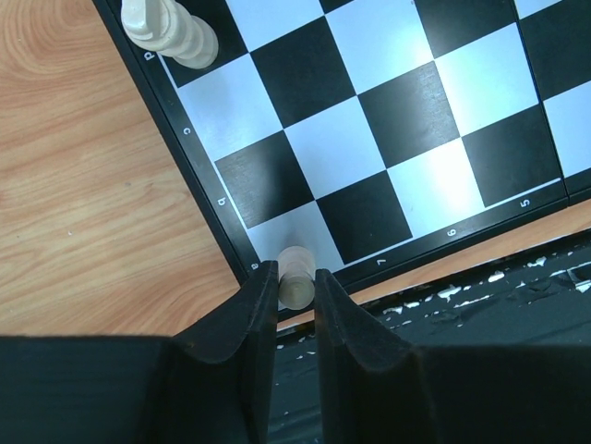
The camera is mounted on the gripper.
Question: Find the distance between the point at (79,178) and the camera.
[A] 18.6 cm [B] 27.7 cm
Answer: A

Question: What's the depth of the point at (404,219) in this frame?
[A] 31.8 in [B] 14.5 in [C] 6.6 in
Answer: C

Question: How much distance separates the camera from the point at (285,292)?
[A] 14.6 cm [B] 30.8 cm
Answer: A

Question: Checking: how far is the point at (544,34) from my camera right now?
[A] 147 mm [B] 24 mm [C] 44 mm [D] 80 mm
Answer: A

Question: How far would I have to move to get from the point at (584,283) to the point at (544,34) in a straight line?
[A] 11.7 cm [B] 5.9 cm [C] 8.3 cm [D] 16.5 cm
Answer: A

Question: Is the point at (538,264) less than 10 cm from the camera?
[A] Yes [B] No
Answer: B

